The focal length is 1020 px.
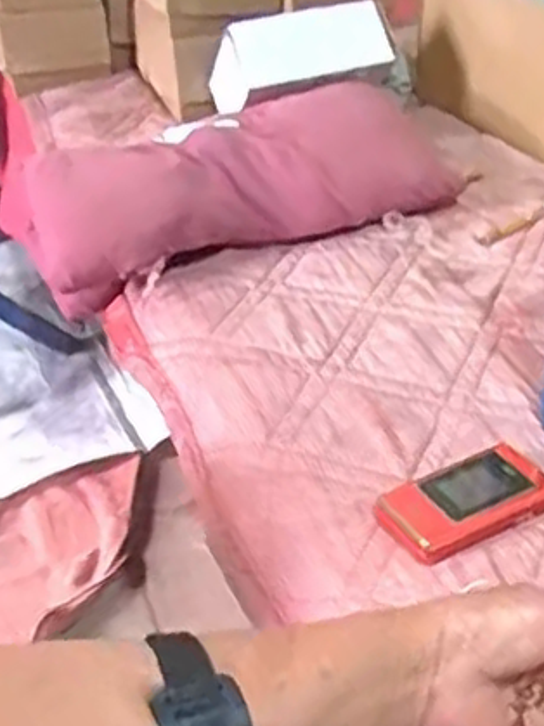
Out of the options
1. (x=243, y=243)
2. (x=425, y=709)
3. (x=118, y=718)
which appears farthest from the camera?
(x=243, y=243)

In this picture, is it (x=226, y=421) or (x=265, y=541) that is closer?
(x=265, y=541)

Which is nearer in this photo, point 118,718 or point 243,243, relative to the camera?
point 118,718

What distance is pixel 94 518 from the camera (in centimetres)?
130.9

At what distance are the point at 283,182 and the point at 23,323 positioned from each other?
717 millimetres

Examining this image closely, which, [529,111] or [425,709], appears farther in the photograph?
[529,111]

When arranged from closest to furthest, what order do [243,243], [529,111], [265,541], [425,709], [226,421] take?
[425,709], [265,541], [226,421], [243,243], [529,111]

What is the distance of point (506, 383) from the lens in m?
0.744

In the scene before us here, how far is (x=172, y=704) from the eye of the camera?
0.383 m

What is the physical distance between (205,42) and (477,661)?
84.5cm

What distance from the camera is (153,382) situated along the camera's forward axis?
0.834 metres

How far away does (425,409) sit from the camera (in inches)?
28.43

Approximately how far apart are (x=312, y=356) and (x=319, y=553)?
0.210 metres

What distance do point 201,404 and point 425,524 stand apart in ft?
0.731

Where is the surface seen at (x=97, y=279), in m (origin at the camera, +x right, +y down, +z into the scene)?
(-0.150, -0.071, 0.880)

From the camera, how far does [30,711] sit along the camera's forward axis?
1.188 ft

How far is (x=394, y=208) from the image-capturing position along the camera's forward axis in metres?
0.953

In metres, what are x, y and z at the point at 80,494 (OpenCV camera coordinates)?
(-0.254, 0.175, 1.343)

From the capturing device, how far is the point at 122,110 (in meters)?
1.164

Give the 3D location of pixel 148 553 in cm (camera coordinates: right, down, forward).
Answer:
(-15.7, 24.2, 128.2)

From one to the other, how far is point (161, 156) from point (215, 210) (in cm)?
8.5

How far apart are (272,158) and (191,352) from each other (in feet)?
0.769

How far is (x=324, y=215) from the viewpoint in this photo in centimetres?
93.0
